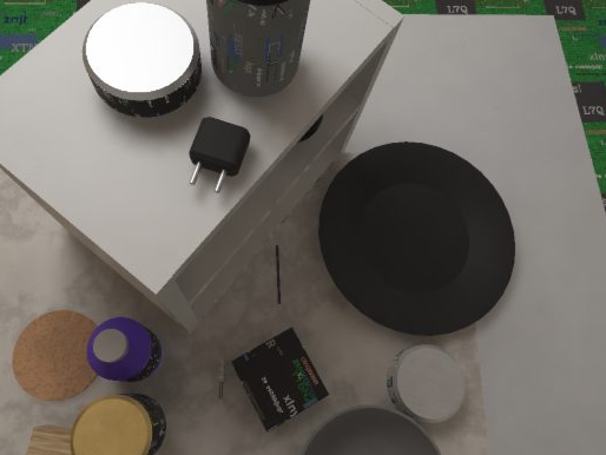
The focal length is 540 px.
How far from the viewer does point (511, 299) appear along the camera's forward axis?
0.694m

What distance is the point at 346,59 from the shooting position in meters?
0.444

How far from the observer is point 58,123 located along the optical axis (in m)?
0.399

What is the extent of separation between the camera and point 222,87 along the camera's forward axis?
0.423m

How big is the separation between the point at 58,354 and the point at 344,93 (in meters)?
0.436

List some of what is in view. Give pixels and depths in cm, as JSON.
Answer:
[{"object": "coaster", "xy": [54, 356], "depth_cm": 60.8}, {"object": "can", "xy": [143, 59], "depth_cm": 38.3}, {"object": "jar", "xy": [257, 4], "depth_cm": 31.9}, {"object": "charger", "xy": [218, 149], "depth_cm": 38.3}]

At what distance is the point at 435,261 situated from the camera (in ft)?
2.272

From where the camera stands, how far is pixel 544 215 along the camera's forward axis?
73.4 cm

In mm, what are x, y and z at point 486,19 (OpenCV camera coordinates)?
(282, -320, 819)

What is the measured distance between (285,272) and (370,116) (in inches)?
10.02

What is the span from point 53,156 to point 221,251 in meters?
0.182

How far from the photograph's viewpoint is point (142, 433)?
1.638ft

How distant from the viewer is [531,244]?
0.720m

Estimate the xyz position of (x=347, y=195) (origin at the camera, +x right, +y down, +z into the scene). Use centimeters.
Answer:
(5.7, -4.2, 69.5)

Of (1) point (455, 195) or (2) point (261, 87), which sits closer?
(2) point (261, 87)

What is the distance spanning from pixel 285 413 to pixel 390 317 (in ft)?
0.546
